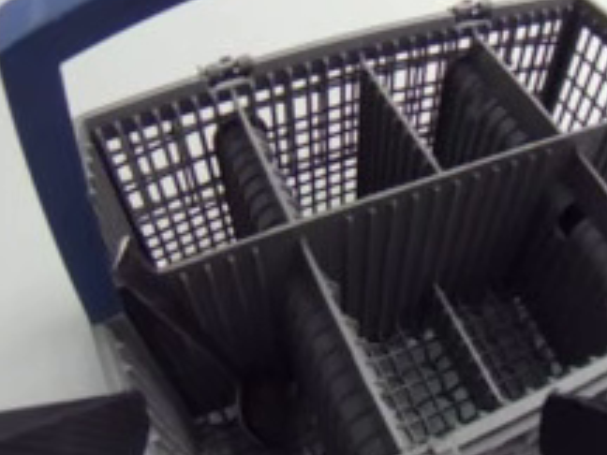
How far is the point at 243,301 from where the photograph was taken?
0.20 meters

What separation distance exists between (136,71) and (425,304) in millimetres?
261

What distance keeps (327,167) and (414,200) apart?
8.7 centimetres

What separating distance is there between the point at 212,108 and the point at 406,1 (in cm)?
26.7

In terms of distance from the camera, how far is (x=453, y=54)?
244 millimetres

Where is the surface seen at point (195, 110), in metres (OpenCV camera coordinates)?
(-0.039, -0.042, 0.223)

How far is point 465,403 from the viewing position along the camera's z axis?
237 mm

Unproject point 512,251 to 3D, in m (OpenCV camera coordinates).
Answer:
(0.083, 0.009, 0.242)

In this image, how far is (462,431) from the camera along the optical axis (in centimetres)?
14.2

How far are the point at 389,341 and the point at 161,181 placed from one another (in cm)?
11.4

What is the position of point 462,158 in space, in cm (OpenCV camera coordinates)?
(6.8, -3.0, 26.6)

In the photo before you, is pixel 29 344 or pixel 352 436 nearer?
pixel 352 436

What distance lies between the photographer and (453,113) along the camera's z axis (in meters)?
0.26

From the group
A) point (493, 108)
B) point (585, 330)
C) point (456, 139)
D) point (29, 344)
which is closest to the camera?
point (585, 330)

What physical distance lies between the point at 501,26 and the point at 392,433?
0.17 metres

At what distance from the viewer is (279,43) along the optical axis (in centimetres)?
41.2

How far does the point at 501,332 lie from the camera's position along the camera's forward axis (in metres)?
0.26

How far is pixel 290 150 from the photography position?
0.849 feet

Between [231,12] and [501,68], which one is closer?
[501,68]

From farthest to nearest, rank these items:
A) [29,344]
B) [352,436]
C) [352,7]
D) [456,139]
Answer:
[352,7], [29,344], [456,139], [352,436]

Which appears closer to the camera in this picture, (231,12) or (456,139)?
(456,139)

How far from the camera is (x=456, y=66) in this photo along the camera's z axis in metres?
0.25

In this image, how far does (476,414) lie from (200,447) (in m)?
0.11
